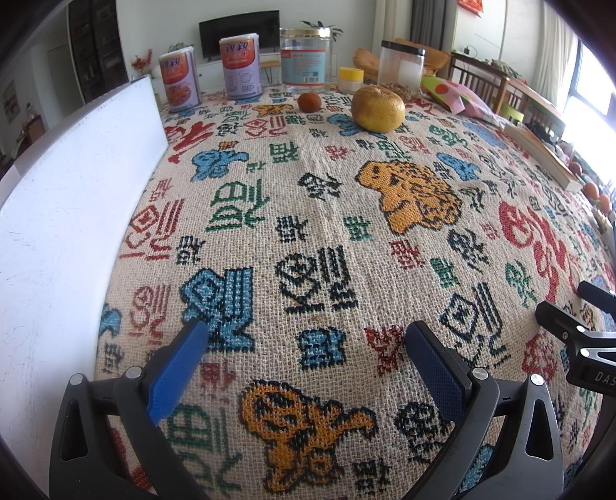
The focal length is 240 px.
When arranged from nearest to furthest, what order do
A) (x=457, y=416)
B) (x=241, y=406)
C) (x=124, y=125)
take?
1. (x=457, y=416)
2. (x=241, y=406)
3. (x=124, y=125)

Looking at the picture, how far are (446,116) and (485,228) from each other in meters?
0.305

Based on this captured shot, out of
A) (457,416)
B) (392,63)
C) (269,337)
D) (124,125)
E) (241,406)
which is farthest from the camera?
(392,63)

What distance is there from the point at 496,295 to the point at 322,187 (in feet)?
0.500

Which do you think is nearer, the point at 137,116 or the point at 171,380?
the point at 171,380

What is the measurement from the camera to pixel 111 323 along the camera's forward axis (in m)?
0.110

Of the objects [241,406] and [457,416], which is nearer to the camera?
[457,416]

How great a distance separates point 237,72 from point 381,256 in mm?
368

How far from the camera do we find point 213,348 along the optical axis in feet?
0.352

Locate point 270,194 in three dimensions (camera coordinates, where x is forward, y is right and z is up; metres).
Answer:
(0.175, -0.026, 0.046)

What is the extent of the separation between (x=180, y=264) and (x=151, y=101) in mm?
200

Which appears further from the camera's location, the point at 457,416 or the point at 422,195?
the point at 422,195

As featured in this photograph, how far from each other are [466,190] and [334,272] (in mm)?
156

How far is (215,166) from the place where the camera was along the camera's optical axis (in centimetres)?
20.3

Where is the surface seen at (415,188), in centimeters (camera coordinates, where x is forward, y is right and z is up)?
(18.2, 9.4, 5.7)

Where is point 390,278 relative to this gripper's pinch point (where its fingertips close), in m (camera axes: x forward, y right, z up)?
(0.000, 0.050, 0.021)

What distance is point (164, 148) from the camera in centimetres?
22.9

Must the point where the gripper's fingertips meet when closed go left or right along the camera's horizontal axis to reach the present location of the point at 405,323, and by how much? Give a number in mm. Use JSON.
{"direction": "right", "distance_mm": 53}

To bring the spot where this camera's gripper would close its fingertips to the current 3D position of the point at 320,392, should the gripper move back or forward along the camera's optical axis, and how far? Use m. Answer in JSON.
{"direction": "back", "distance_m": 0.035}

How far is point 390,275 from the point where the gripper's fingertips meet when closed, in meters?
0.055

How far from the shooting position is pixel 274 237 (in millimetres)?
149

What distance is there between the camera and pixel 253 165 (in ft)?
0.661

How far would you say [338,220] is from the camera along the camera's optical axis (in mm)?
158

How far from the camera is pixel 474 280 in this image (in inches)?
5.05

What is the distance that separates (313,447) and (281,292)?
0.081 metres

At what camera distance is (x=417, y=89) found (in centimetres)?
33.9

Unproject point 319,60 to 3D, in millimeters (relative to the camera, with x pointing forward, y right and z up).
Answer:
(293, 23, 319)
